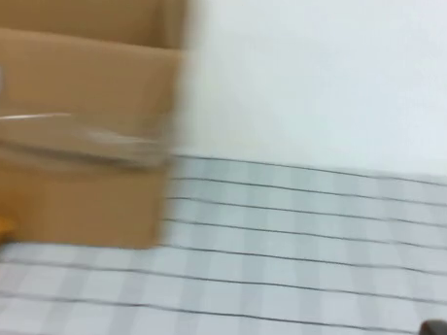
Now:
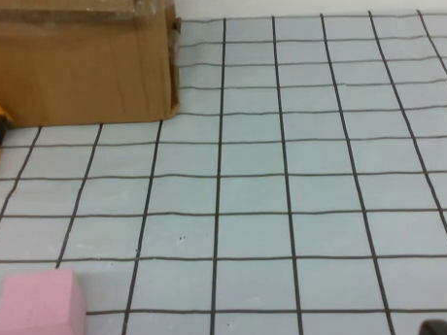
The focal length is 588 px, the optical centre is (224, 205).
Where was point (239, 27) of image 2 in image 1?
[226, 168]
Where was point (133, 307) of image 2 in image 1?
out of view
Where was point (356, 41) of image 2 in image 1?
[324, 194]
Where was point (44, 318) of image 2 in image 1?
out of view
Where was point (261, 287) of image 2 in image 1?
out of view
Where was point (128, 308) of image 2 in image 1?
out of view
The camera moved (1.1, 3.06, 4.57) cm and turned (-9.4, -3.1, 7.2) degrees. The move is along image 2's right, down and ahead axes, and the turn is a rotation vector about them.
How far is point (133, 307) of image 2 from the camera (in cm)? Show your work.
In image 1: out of view, so can't triangulate
Depth by eye ~ 36.2 cm
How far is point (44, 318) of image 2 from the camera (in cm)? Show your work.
In image 1: out of view, so can't triangulate
Depth by eye ~ 31.1 cm
